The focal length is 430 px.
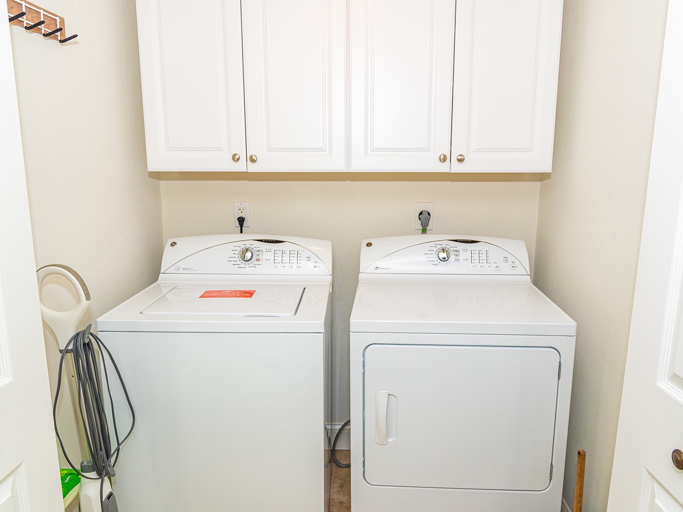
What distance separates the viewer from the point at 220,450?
4.75 ft

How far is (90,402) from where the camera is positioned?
1.31 m

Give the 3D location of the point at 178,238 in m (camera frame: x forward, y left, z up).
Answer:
(1.91, 0.71, 0.08)

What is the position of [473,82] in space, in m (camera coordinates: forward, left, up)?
(1.59, -0.49, 0.65)

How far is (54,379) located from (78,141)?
0.79 m

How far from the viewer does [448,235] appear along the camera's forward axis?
1891mm

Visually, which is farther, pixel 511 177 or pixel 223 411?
pixel 511 177

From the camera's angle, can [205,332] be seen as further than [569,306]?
No

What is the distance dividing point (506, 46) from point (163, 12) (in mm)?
1263

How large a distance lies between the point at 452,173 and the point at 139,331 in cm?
147

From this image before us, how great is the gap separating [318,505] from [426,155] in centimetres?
132

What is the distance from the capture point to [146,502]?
1502 millimetres

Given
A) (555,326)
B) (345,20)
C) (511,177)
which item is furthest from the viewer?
(511,177)

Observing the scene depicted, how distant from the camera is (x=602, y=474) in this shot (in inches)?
54.8

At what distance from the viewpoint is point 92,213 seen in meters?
1.57

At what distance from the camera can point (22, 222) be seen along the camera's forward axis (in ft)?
2.65

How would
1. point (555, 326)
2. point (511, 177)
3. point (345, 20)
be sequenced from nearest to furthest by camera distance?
point (555, 326), point (345, 20), point (511, 177)

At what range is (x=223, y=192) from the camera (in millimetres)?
2107

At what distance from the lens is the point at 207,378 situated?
1399 mm

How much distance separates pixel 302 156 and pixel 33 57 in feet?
2.87

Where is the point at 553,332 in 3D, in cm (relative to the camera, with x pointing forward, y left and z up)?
(132, -66, -24)

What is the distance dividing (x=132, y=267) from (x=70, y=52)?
2.68 feet
